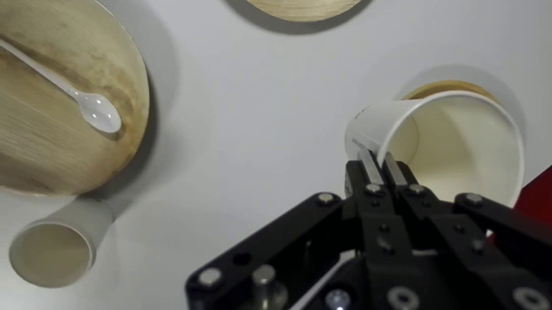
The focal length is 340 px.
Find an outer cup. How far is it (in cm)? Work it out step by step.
Position in the image: (53, 247)
Edge pixels: (48, 215), (81, 276)
Size in pixels = √((81 − 48)² + (276 − 215)²) = 69 px
Physical size ≈ 7.8 cm
Depth = focal length × physical size / size in pixels = 340 × 7.8 / 69 = 38.4 cm
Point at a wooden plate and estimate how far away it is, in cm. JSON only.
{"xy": [62, 158], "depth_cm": 42.3}
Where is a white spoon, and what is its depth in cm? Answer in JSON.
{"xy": [99, 112], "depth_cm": 40.5}
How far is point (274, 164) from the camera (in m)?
0.477
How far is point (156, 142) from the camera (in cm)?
44.1
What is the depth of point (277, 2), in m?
0.418
